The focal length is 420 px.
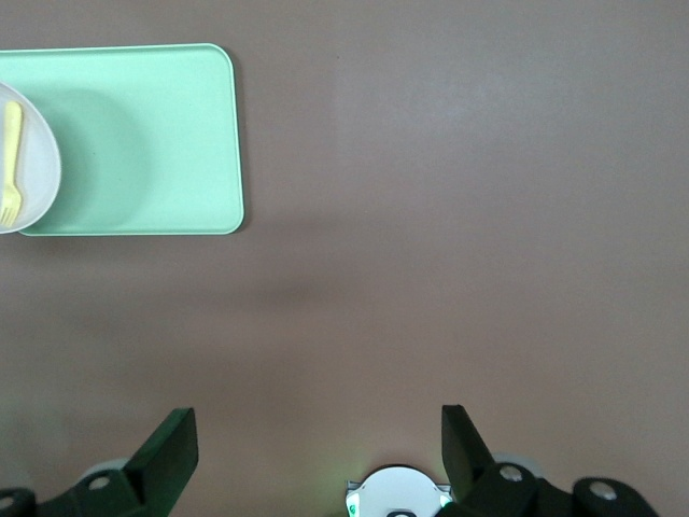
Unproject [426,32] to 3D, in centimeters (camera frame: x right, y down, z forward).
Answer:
(10.5, -30.1, 54.7)

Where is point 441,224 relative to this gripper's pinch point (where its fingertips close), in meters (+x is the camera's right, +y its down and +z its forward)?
(0.149, -0.112, 0.447)

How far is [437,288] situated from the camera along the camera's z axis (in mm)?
635

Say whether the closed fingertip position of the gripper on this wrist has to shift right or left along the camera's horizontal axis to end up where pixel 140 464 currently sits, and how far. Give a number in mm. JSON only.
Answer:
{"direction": "left", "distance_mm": 46}

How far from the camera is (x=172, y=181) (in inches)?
24.45

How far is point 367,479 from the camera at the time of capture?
0.72 m

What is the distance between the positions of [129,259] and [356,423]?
0.46 m

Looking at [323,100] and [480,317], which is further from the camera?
[480,317]

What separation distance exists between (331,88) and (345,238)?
212 mm

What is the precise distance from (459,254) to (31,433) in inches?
32.44

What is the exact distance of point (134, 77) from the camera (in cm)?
58.6

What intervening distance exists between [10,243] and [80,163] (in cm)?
19.1

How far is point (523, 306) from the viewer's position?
63.3cm

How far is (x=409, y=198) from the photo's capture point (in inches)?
23.79

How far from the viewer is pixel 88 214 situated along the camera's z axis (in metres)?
0.64

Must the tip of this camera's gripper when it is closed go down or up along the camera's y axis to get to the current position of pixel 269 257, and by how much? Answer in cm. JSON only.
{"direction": "up", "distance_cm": 6.3}

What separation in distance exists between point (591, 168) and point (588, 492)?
0.59 metres

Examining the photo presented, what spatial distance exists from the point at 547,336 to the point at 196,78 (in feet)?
2.12

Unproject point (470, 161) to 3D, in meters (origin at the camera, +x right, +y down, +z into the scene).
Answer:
(0.174, -0.140, 0.585)

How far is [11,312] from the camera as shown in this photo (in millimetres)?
698

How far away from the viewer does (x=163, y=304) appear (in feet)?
2.21

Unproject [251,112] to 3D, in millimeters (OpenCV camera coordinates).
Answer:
(-136, -210, 589)

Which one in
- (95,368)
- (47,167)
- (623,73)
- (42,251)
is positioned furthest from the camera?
(95,368)

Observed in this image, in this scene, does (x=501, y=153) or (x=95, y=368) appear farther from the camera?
(x=95, y=368)

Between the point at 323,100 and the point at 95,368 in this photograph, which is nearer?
the point at 323,100

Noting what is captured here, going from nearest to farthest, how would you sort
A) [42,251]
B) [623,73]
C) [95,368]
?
[623,73] < [42,251] < [95,368]

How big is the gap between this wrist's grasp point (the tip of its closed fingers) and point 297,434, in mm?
609
